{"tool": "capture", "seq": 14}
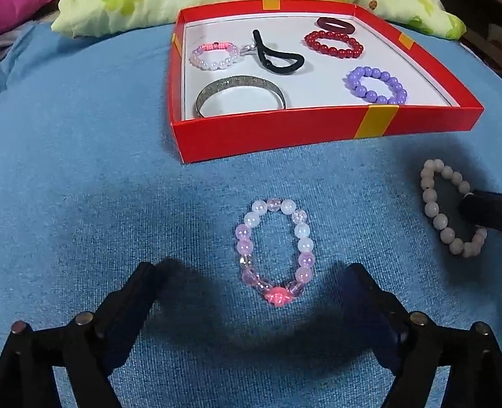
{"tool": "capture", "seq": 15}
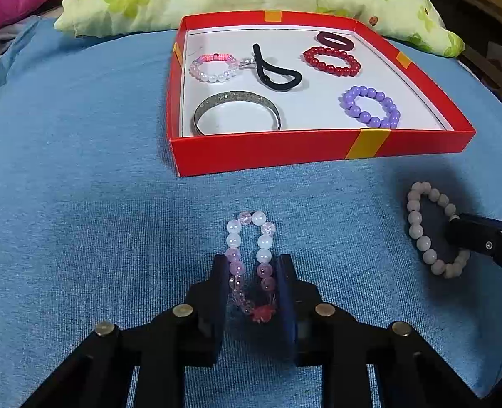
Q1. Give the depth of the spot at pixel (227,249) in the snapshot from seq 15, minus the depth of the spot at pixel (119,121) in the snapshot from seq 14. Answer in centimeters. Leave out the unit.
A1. -4.3

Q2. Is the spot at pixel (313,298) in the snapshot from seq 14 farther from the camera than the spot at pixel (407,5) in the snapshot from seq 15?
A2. No.

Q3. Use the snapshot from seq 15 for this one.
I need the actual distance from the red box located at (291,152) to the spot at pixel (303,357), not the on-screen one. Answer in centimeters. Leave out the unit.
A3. 11.6

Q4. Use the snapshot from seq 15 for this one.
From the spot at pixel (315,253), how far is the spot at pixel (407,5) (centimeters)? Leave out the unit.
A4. 49.4

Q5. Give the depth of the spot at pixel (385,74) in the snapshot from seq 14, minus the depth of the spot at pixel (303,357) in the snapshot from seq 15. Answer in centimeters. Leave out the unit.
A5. 12.3

